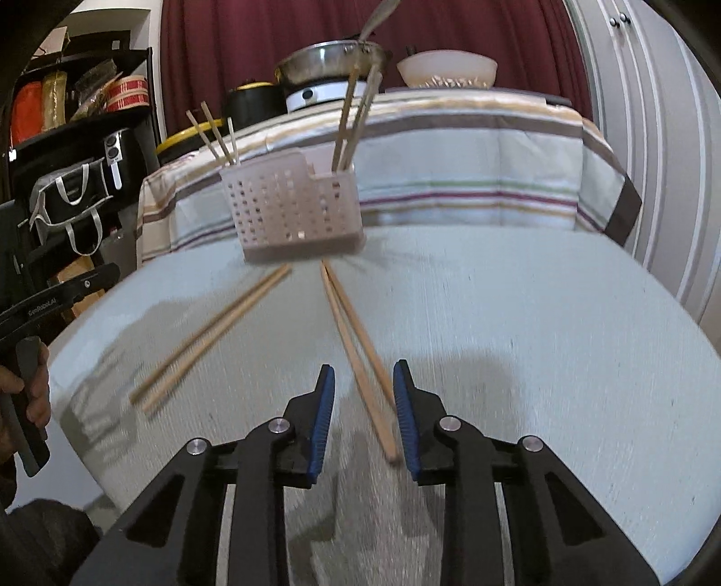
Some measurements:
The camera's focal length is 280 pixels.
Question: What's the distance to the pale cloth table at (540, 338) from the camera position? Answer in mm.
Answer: 171 millimetres.

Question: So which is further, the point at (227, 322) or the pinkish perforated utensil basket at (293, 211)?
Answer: The pinkish perforated utensil basket at (293, 211).

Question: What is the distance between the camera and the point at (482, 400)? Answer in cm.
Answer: 14.1 centimetres.

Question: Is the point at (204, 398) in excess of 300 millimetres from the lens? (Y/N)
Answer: N.

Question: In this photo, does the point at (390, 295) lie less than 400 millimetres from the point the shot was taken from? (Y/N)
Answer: Y.

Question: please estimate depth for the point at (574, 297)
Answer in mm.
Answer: 203 millimetres.

